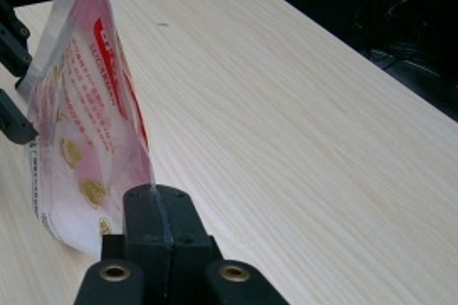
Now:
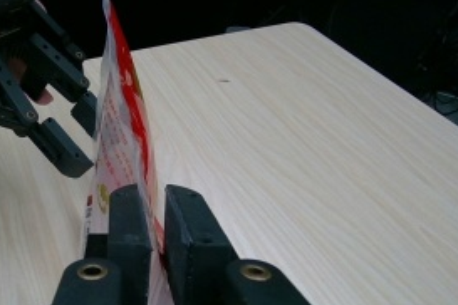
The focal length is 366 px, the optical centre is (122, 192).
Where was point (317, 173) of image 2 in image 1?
[248, 107]
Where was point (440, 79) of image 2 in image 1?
[374, 37]
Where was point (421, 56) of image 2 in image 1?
[357, 14]
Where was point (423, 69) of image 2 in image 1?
[359, 27]
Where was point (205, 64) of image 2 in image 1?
[145, 10]
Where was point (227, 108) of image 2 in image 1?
[165, 50]
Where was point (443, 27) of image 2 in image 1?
out of view
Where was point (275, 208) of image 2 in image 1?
[209, 139]
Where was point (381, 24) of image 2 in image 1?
out of view
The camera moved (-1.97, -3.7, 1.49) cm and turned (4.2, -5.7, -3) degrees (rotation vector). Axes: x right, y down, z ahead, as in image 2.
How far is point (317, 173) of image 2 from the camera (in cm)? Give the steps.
In image 1: (248, 107)
Lens distortion: small
With the camera's turn undone = (248, 107) rotated by (-4.2, 5.7, 3) degrees = (292, 140)
Shift in y = 140 - 173 = -33 px
Pixels from centre = 140 - 192 = -52 px
Depth = (focal length × move down - pixels from centre × move ahead) / shift = (366 × (-3.7) - (-52) × 1.49) / (-33) = (-1354.2 - (-77.48)) / (-33) = -1276.72 / (-33) = 38.7 cm
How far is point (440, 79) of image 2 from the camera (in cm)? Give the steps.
In image 1: (374, 37)
Lens distortion: small
With the camera's turn undone = (374, 37) rotated by (-4.2, 5.7, 3) degrees = (431, 72)
Shift in x = 431 - 440 = -9 px, too small to triangulate
Depth by eye ≈ 141.9 cm
